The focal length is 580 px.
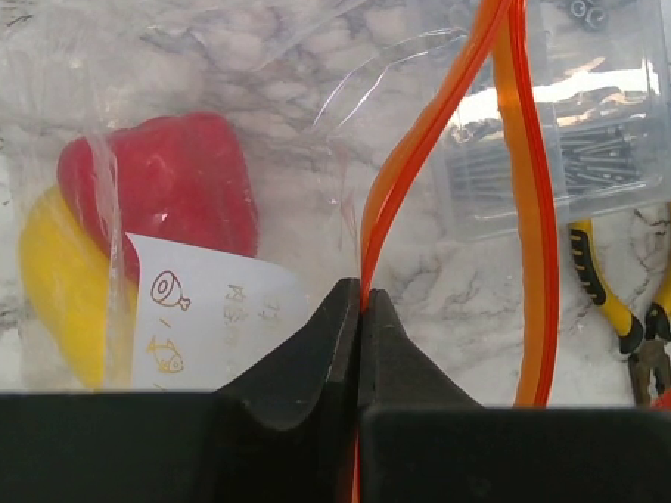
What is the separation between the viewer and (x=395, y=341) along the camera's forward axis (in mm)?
103

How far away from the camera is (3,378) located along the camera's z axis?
13.50 inches

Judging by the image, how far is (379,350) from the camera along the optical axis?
0.320ft

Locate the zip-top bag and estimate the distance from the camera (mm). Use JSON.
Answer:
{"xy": [189, 46], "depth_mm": 322}

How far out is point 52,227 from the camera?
0.928 feet

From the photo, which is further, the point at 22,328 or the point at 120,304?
the point at 22,328

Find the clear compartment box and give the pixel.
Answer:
(603, 61)

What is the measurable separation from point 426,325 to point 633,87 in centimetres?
18.9

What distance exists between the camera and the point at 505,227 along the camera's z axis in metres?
0.342

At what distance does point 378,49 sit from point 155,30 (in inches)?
4.86

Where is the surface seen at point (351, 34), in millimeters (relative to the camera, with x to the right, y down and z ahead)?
(9, -124, 325)

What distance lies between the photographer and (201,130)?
0.909ft

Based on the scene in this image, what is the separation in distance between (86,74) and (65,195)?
0.287ft

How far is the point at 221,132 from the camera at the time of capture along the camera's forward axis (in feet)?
0.941

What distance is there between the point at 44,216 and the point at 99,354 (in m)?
0.071

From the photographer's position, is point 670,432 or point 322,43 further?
point 322,43

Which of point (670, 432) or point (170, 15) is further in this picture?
point (170, 15)

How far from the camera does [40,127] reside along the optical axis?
0.325 m

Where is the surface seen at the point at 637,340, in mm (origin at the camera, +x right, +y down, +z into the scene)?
(189, 56, 348)
